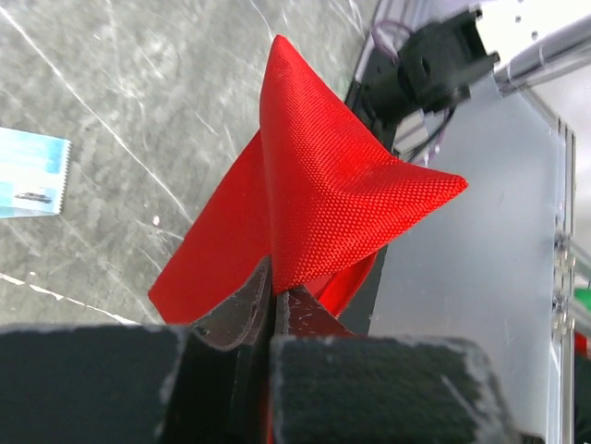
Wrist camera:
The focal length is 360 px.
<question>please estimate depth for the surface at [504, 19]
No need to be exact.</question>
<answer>0.34 metres</answer>
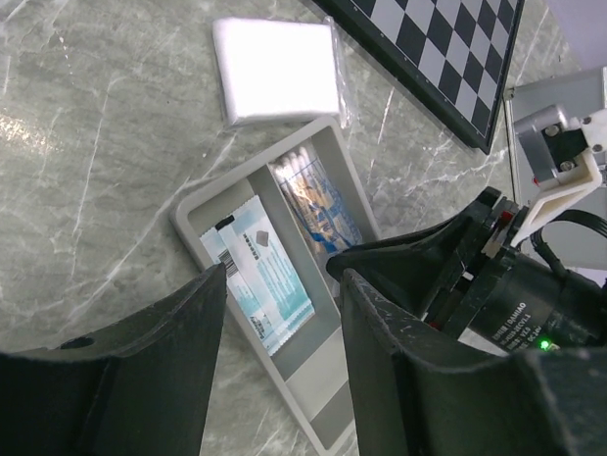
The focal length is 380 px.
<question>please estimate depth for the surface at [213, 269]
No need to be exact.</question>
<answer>0.14 metres</answer>
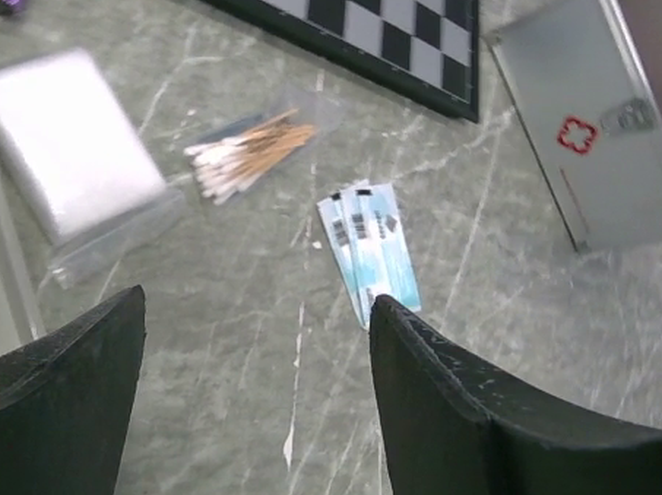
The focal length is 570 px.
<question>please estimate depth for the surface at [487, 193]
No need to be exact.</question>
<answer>0.55 metres</answer>
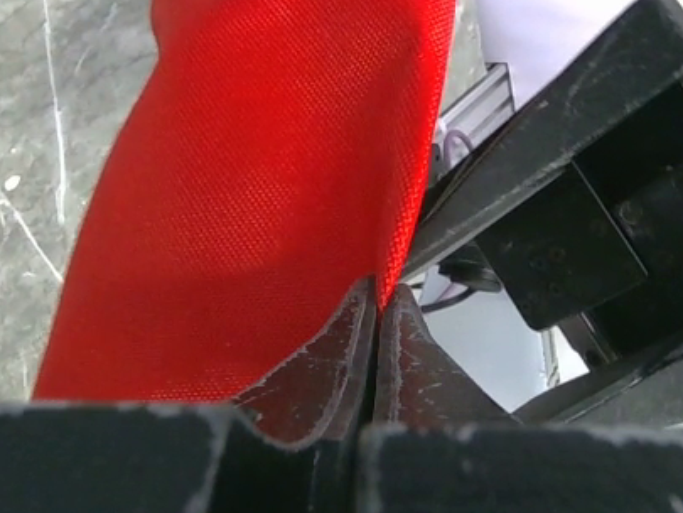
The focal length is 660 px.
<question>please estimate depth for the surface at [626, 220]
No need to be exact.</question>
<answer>0.17 metres</answer>
